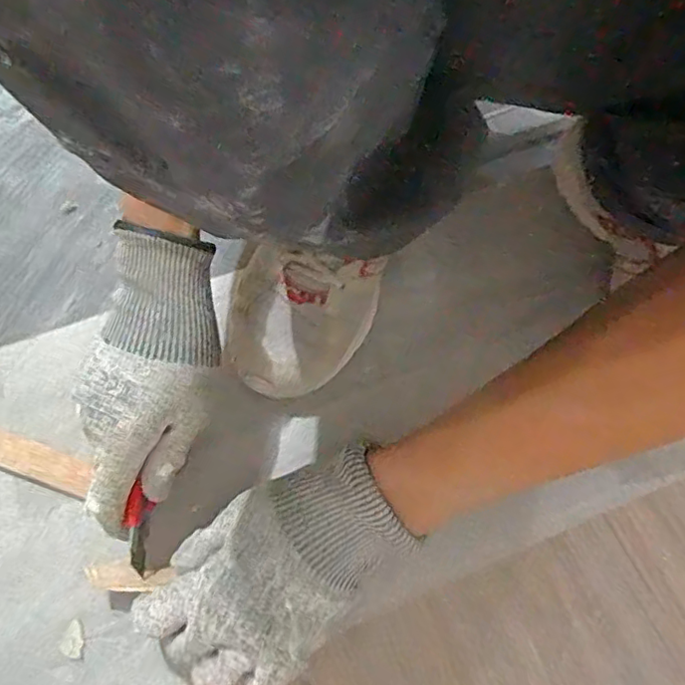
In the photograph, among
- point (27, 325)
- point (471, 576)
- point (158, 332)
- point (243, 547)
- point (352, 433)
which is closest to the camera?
point (243, 547)

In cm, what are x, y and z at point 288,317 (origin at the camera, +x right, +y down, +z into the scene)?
(-4.1, -1.9, 44.2)

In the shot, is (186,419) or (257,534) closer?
(257,534)

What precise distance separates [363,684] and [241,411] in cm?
20.5

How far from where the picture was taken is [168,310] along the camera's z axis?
1.171 feet

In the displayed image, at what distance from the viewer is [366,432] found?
0.448 m

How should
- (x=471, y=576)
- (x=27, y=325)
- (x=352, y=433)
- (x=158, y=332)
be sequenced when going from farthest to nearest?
(x=27, y=325), (x=352, y=433), (x=471, y=576), (x=158, y=332)

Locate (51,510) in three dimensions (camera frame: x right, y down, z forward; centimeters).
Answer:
(-21.2, 12.2, 42.4)

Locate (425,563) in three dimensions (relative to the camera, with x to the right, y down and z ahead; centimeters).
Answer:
(5.6, 14.8, 39.2)

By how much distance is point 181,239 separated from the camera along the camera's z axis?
0.362 meters

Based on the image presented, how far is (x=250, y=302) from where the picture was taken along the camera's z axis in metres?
0.458

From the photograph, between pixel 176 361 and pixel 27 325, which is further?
pixel 27 325

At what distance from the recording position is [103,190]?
0.573 m

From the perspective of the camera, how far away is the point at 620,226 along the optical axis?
1.469ft

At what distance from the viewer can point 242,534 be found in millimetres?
323

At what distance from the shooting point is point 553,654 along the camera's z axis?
0.369 meters

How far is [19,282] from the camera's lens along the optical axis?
525mm

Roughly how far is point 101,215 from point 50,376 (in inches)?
6.74

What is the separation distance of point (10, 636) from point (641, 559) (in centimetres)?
42.4

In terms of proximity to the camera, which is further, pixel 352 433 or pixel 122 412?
pixel 352 433

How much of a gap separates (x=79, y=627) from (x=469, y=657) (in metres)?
0.254

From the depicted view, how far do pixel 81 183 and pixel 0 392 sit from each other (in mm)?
225

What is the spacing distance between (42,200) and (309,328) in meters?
0.323
